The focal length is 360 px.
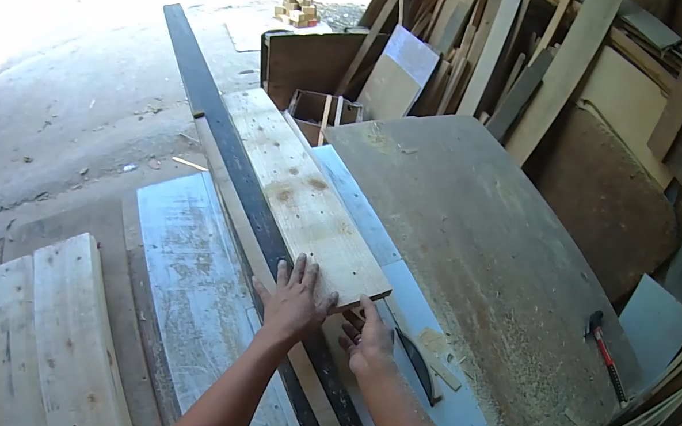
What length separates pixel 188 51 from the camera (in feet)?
3.61

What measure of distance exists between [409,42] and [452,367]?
59.49 inches

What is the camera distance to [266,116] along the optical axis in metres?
0.94

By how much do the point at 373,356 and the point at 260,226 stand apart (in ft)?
1.14

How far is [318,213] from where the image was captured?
68.9 cm

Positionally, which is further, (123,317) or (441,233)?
(441,233)

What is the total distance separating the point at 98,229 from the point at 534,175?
4.917 feet

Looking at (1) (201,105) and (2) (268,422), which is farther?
(1) (201,105)

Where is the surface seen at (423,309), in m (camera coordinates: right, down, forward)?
(0.162, 0.182, 0.663)

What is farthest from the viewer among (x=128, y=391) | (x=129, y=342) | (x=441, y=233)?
(x=441, y=233)

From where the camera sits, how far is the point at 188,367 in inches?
19.93

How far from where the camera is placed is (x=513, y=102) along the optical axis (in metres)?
1.32

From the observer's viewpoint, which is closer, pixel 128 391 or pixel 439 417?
pixel 128 391

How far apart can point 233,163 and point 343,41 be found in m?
1.33

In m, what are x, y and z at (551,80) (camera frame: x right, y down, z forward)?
(0.888, -0.563, 1.234)

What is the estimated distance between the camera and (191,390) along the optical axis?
0.48 metres

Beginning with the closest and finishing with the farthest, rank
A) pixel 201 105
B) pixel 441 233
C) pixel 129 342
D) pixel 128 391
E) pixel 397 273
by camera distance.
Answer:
pixel 128 391, pixel 129 342, pixel 397 273, pixel 441 233, pixel 201 105

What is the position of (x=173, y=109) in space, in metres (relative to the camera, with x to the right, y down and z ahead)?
(-1.083, -0.709, 2.122)

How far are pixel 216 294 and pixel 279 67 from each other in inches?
56.04

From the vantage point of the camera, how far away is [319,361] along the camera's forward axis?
1.775 feet

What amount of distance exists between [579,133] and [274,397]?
1420mm

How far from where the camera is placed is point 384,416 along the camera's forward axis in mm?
396

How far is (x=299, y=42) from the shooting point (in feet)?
5.54
